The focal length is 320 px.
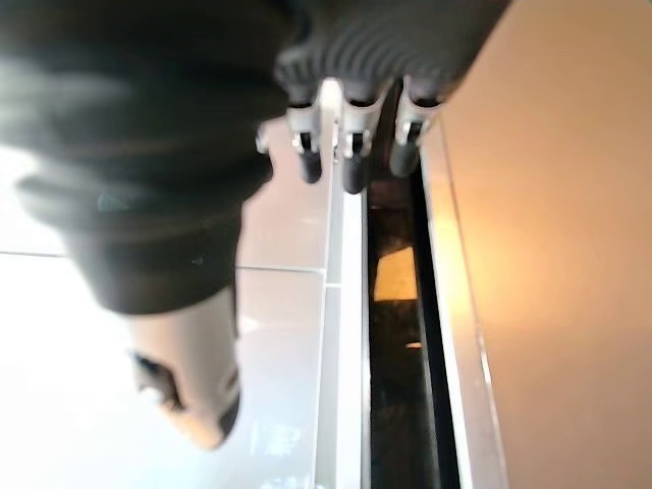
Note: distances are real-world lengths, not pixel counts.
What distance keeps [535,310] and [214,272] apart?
0.135 meters

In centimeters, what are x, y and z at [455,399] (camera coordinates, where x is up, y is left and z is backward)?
(-5.3, -5.5, -12.4)

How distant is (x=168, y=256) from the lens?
0.196ft

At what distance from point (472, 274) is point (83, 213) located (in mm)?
142

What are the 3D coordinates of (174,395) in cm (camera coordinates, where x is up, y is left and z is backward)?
(-3.8, 3.9, -9.3)

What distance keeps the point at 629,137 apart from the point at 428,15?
182 millimetres

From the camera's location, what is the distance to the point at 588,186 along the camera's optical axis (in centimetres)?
16.4

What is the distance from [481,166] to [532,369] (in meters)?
0.102

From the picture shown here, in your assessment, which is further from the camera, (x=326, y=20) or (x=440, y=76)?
(x=440, y=76)

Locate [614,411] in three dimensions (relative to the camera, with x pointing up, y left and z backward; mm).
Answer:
(-56, -113, -120)

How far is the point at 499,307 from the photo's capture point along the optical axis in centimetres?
13.8

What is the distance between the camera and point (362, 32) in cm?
7.5

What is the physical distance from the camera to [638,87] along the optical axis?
19.2 centimetres

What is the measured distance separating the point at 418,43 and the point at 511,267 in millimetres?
108

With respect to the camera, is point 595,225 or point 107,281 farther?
point 595,225

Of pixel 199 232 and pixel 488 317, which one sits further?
pixel 488 317

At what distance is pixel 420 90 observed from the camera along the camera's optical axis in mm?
111

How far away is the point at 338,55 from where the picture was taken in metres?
0.079

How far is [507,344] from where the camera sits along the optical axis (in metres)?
0.131

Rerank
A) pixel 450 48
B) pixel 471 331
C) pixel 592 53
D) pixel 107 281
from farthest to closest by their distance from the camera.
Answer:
pixel 592 53 → pixel 471 331 → pixel 450 48 → pixel 107 281

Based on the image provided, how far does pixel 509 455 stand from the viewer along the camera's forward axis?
0.115 metres

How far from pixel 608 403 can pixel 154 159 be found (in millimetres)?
168

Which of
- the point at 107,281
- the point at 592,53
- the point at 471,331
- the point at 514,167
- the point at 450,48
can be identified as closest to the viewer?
the point at 107,281
